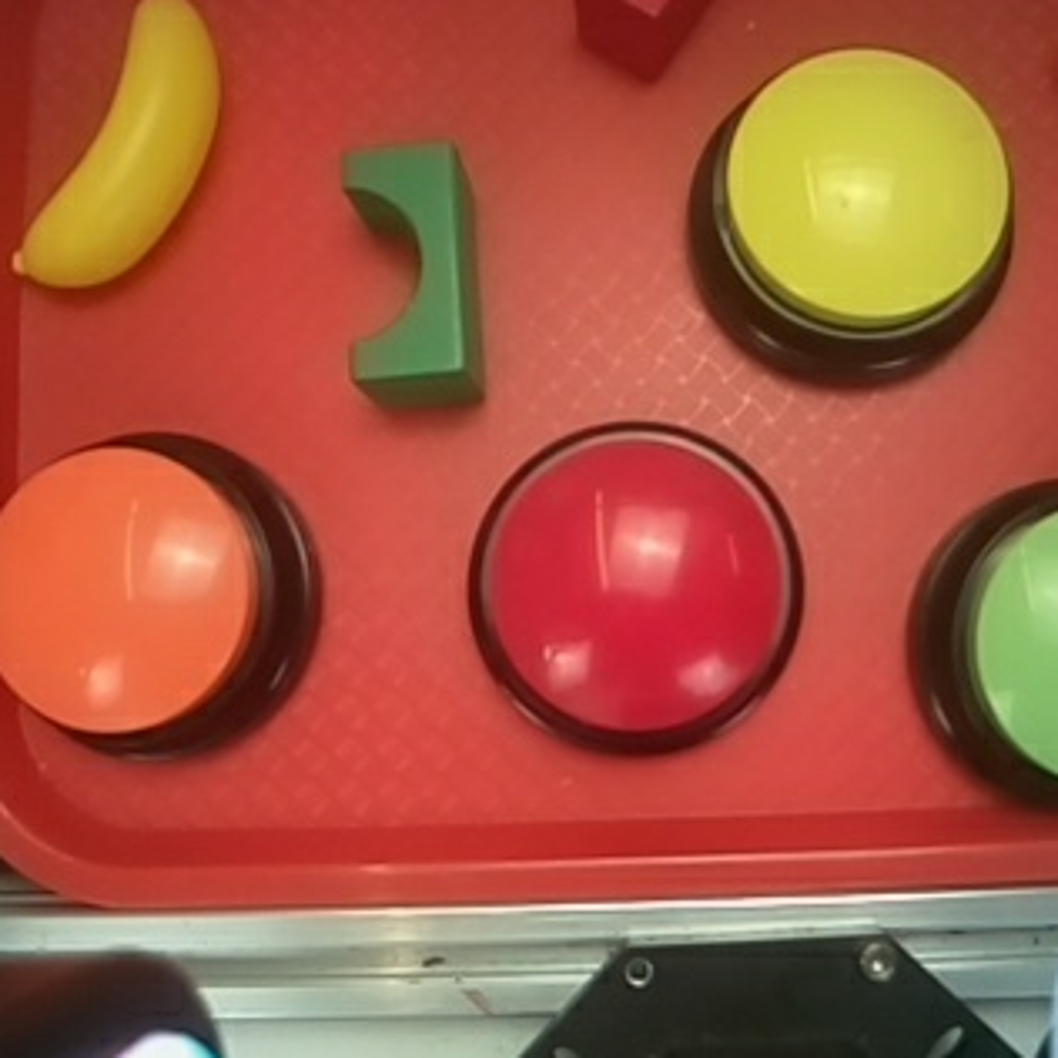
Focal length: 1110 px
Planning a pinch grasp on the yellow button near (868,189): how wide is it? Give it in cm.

roughly 7.7 cm

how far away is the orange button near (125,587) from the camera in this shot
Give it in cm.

27.4 cm or so.

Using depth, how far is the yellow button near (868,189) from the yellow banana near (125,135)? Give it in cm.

Approximately 20.4 cm.

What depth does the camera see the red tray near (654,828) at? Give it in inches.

Roughly 12.1 in.

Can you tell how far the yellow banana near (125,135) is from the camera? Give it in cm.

That's 29.7 cm.

